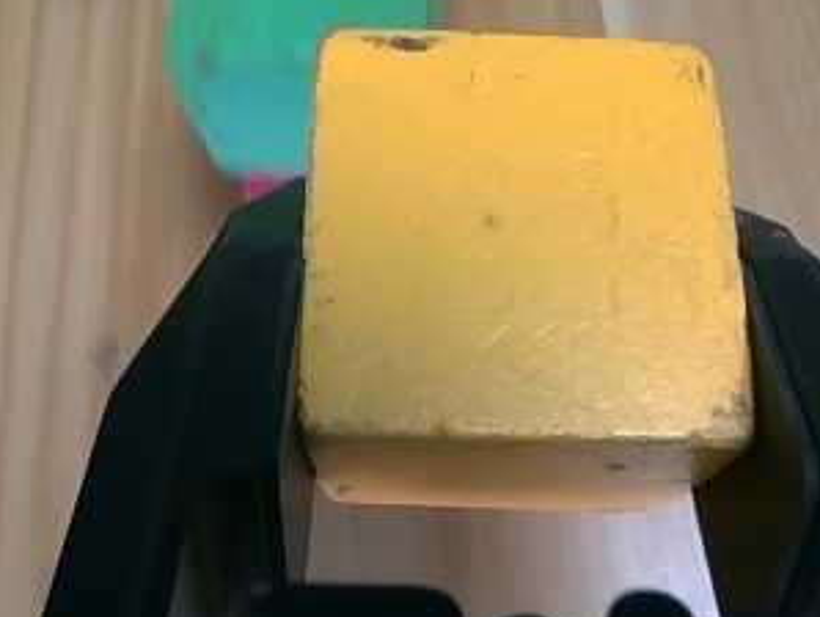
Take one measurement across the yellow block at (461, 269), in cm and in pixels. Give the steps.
Real size ≈ 3.7 cm
Edge pixels: (303, 264), (740, 279)
Size in pixels = √((740 - 303)² + (279 - 264)²) = 437 px
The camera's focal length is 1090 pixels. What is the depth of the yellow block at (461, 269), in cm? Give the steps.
Distance from the camera = focal length · real size / size in pixels = 1090 · 3.7 / 437 = 9.2 cm
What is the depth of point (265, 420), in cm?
8.1
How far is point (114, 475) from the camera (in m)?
0.077
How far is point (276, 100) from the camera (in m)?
0.168
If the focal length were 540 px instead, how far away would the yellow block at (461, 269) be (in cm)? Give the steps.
Distance from the camera = focal length · real size / size in pixels = 540 · 3.7 / 437 = 4.6 cm
